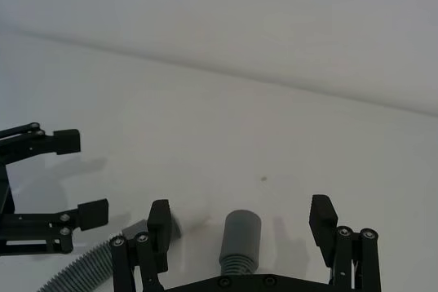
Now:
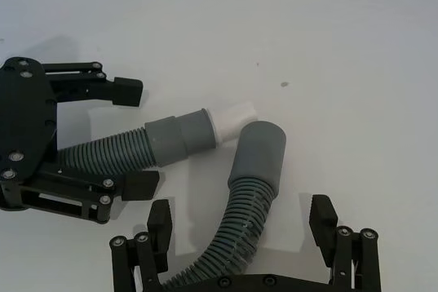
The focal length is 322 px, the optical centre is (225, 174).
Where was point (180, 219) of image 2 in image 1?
out of view
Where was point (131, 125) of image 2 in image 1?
hidden
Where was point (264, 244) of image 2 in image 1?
out of view
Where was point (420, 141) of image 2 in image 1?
hidden
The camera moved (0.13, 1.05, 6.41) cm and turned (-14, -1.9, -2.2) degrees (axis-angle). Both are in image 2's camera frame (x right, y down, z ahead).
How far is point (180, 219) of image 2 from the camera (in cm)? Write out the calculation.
In image 1: out of view, so can't triangulate
Estimated depth ~ 16.0 cm
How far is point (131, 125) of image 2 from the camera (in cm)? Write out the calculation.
In image 1: hidden, so can't triangulate
Estimated depth ~ 19.0 cm
